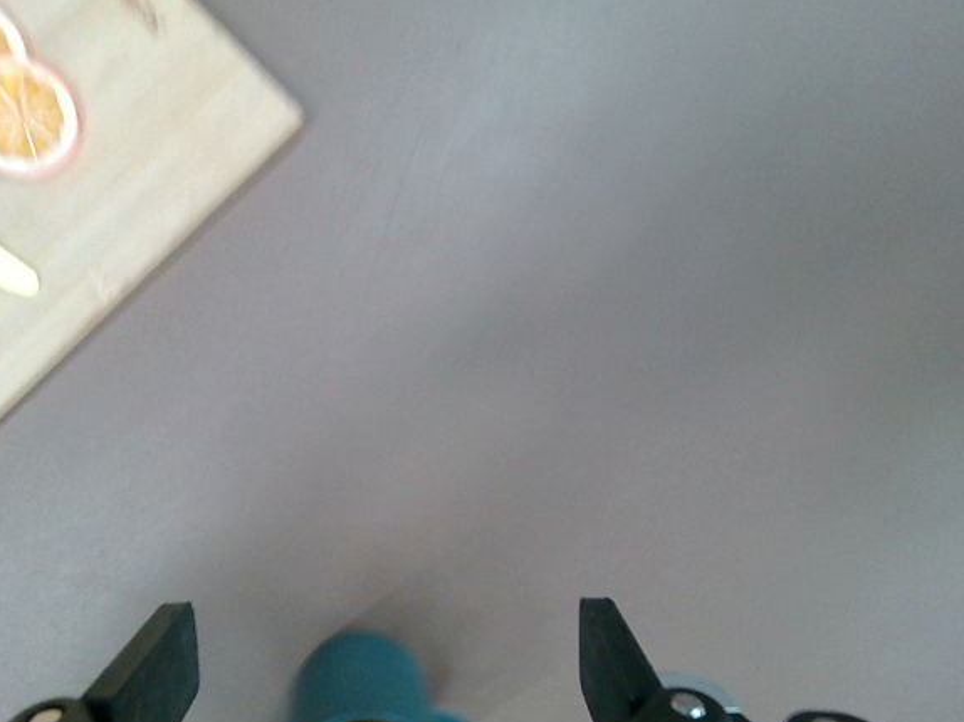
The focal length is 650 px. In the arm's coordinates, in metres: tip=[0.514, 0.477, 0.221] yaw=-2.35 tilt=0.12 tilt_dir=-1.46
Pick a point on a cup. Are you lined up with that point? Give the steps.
Cup: pixel (363, 711)
Going straight down, the gripper lands at: (380, 467)
Offset right in the image ≈ -0.010 m
Offset up in the image ≈ -0.096 m
Image right, in the arm's axes = (cos(yaw), sin(yaw)) = (cos(-2.35), sin(-2.35)) = (-0.703, -0.711)
Image up, in the arm's axes = (-sin(yaw), cos(yaw)) = (0.711, -0.703)
Move = offset right × image right + offset up × image up = -0.010 × (-0.703, -0.711) + (-0.096) × (0.711, -0.703) = (-0.061, 0.075) m
New position = tip + move = (0.514, 0.477) + (-0.061, 0.075) = (0.453, 0.552) m
Length of the move = √((-0.061)² + 0.075²) = 0.097 m
Lined up (within 0.02 m)? 0.097 ≥ 0.02, so no
